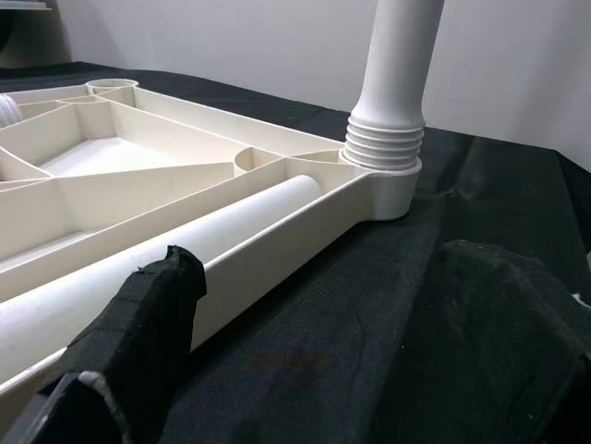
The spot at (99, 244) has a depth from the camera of 187 mm.
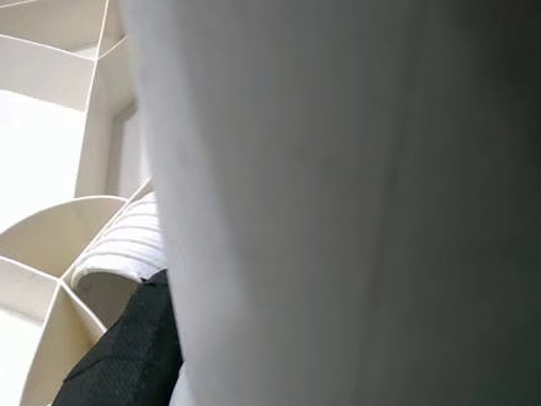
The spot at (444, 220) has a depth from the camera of 43 mm.
